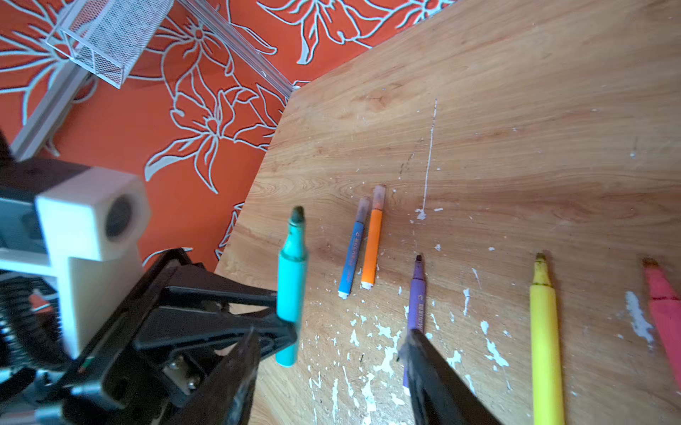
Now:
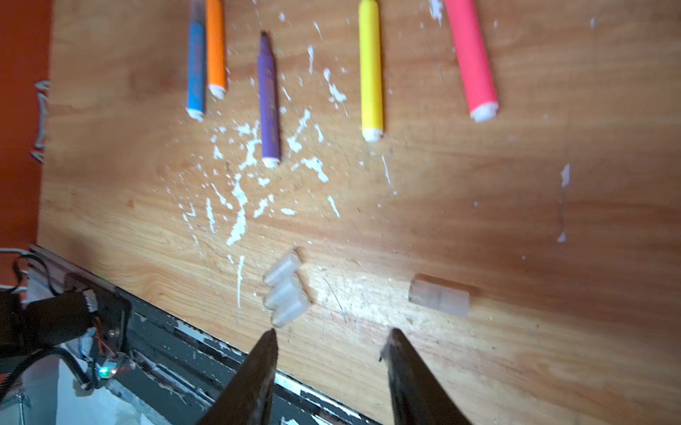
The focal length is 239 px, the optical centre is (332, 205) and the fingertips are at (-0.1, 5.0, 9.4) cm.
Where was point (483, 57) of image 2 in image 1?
out of view
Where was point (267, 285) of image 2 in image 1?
out of view
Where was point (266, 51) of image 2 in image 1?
[420, 276]
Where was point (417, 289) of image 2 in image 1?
out of view
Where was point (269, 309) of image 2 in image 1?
out of view
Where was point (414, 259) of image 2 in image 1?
out of view
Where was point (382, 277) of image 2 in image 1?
out of view
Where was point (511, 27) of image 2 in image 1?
out of view
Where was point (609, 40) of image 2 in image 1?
out of view
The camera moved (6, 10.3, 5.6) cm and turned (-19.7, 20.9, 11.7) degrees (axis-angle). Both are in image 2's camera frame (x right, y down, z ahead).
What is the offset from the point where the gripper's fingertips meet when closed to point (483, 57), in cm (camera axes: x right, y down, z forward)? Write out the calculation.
Same point in image 1: out of view, so can't triangulate
Depth by eye: about 14.5 cm
Right of the camera: about 9.2 cm
Down from the camera: about -8.5 cm
Offset = (right, down, depth) - fingertips = (9.2, -8.5, 14.5) - (-0.1, 5.0, 9.4) = (9.3, -13.5, 5.1) cm
Between the fingers? no
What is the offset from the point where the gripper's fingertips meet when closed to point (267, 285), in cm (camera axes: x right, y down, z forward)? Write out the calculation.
Same point in image 1: out of view, so can't triangulate
Depth by eye: about 21.1 cm
Right of the camera: about -5.7 cm
Down from the camera: about 6.6 cm
Offset = (right, down, depth) - fingertips = (-5.7, 6.6, 21.1) - (-0.1, 5.0, 9.4) = (-5.6, 1.6, 11.7) cm
Between the fingers? no
